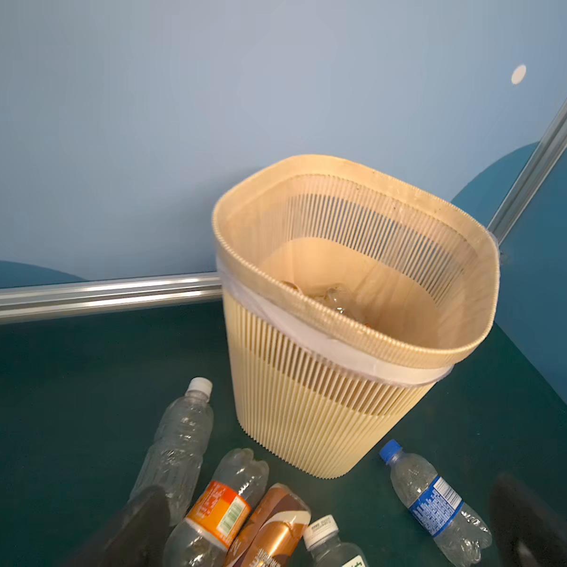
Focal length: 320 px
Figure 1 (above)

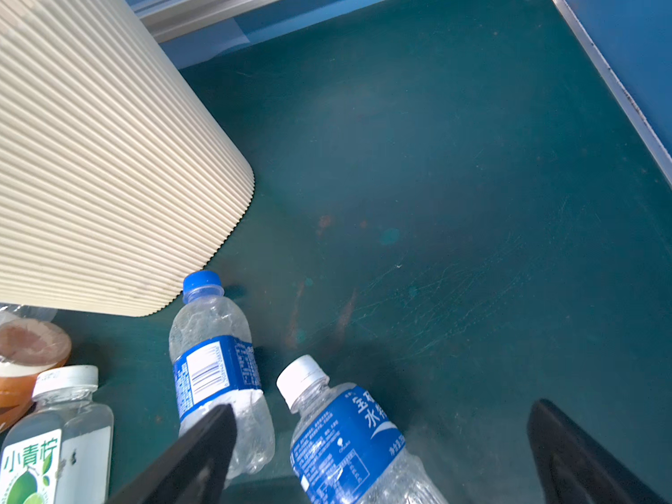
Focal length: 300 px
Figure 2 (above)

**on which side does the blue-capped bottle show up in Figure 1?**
right

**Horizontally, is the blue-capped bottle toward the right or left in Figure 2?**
left

